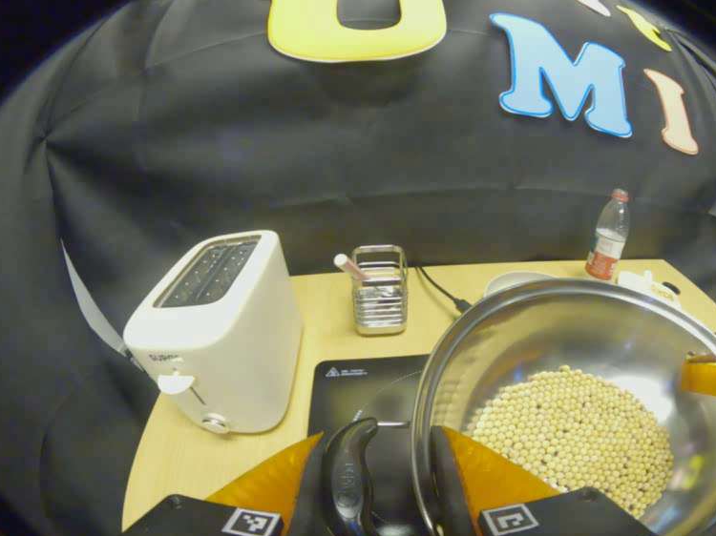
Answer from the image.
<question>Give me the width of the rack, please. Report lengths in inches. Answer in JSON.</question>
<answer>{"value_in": 3.1}</answer>
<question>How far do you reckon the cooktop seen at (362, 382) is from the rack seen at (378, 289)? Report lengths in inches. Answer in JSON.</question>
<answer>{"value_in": 6.9}</answer>
